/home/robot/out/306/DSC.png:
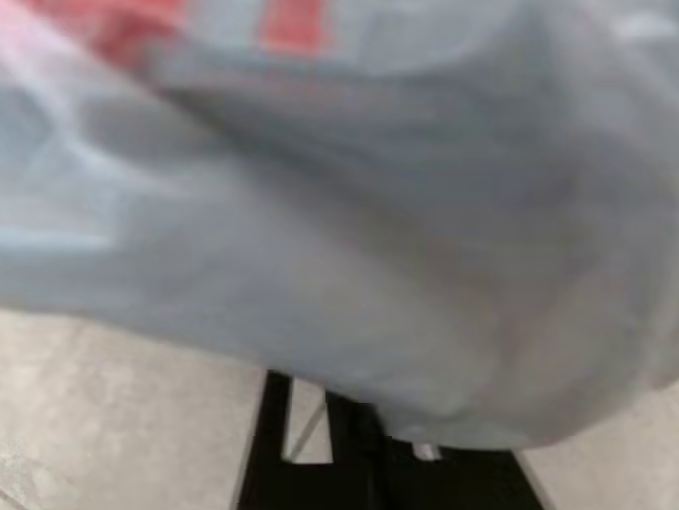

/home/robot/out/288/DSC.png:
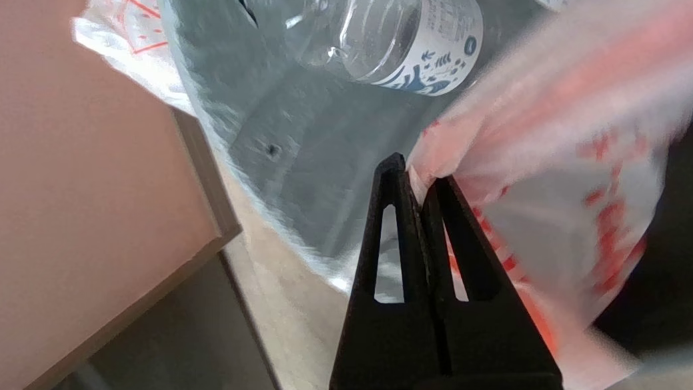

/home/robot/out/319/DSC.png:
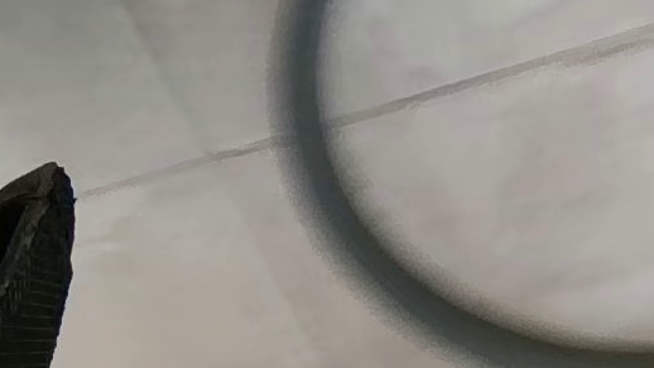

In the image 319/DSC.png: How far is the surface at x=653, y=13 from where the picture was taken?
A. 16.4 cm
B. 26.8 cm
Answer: B.
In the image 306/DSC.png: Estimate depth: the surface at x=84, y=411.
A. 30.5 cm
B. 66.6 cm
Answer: A.
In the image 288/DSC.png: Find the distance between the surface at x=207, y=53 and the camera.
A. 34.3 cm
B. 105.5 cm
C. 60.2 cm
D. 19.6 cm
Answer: D.
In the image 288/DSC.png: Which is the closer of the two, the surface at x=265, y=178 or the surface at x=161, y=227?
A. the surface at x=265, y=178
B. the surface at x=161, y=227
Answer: A.
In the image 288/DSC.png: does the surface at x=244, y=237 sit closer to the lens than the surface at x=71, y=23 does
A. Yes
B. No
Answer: B.
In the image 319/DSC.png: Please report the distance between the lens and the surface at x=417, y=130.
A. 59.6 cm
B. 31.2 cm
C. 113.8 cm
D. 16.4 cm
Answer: B.
